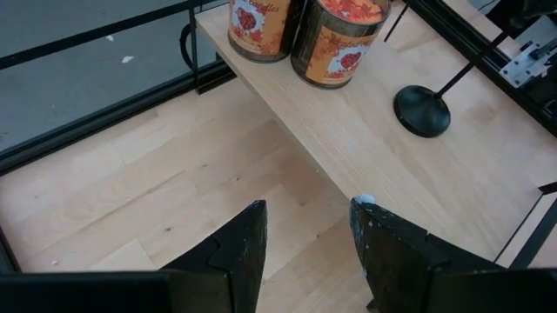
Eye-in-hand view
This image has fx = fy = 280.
In camera coordinates, the surface at (23, 229) has a depth of 33.0 centimetres.
The scene depth at the surface at (232, 129) is 43.9 centimetres.
The estimated depth of the surface at (198, 97) from the camera is 45.3 centimetres.
